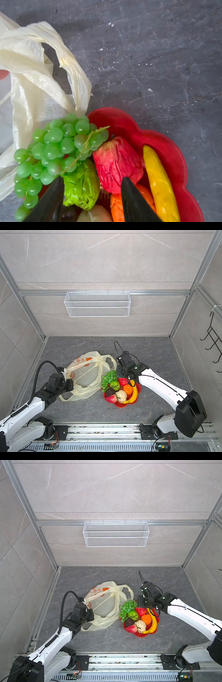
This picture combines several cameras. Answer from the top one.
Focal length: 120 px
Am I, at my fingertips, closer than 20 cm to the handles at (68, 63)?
yes
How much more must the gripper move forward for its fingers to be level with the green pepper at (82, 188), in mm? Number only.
45
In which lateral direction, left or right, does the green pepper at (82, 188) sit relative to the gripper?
left
